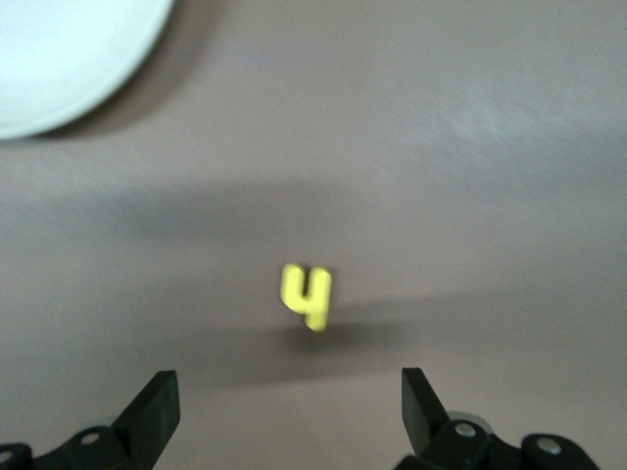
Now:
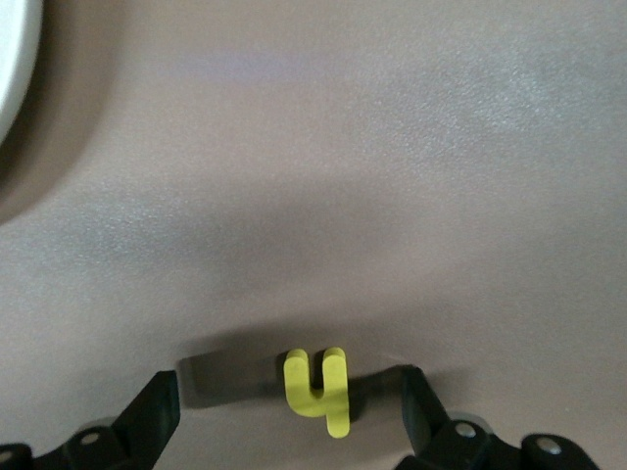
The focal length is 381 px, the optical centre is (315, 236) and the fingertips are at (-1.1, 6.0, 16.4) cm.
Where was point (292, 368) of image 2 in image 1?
[290, 273]
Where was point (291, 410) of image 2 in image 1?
[283, 305]
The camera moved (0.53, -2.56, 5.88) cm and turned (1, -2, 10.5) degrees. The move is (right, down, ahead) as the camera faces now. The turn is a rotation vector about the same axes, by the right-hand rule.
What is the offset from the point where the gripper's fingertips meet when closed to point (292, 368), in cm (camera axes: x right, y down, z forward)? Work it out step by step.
In image 1: (290, 273)
Lens distortion: small
Corrected for the turn = (290, 273) rotated by (-1, 2, -10.5) degrees = (311, 282)
Disparity in y = 282 - 368 = -86 px
Pixels from centre = 282 - 236 = 46 px
Depth = (focal length · move down - pixels from centre · move ahead) / disparity = (381 · (-2.56) - 46 · 5.88) / (-86) = (-975.36 - 270.48) / (-86) = -1245.84 / (-86) = 14.5 cm
Right of the camera = (x - centre x) · depth / focal length = (292 - 315) · 14.5 / 381 = -0.9 cm
Down from the camera = (y - centre y) · depth / focal length = (368 - 236) · 14.5 / 381 = 5.0 cm
From the fingertips = (right, down, depth) - fingertips = (-0.9, 5.0, 14.5) - (-1.1, 6.0, 16.4) = (0.2, -1.0, -1.9) cm
Between the fingers? maybe
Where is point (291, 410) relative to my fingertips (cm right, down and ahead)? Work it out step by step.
In image 1: (283, 305)
Lens distortion: small
Corrected for the turn = (283, 305) rotated by (-1, 2, -10.5) degrees = (310, 315)
Disparity in y = 315 - 410 = -95 px
Pixels from centre = 315 - 236 = 79 px
Depth = (focal length · move down - pixels from centre · move ahead) / disparity = (381 · (-2.56) - 79 · 5.88) / (-95) = (-975.36 - 464.52) / (-95) = -1439.88 / (-95) = 15.2 cm
Right of the camera = (x - centre x) · depth / focal length = (291 - 315) · 15.2 / 381 = -1.0 cm
Down from the camera = (y - centre y) · depth / focal length = (410 - 236) · 15.2 / 381 = 6.9 cm
From the fingertips = (right, down, depth) - fingertips = (-1.0, 6.9, 15.2) - (-1.1, 6.0, 16.4) = (0.1, 0.9, -1.2) cm
Between the fingers? yes
